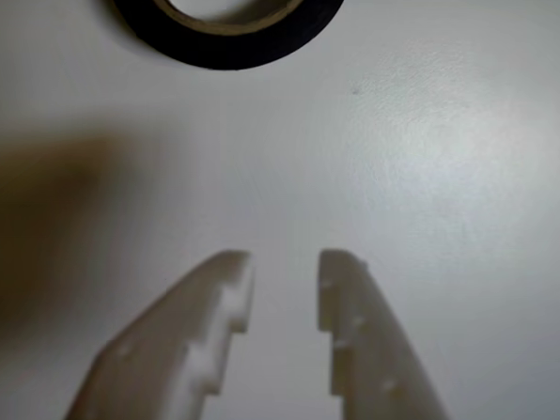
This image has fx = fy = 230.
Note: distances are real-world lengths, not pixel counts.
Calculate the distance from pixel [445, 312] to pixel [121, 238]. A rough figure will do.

Approximately 240 millimeters

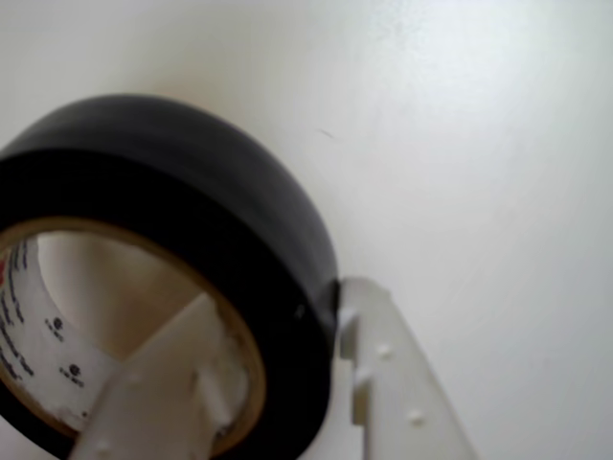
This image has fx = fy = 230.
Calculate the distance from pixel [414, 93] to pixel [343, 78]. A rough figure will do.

Approximately 32 millimeters

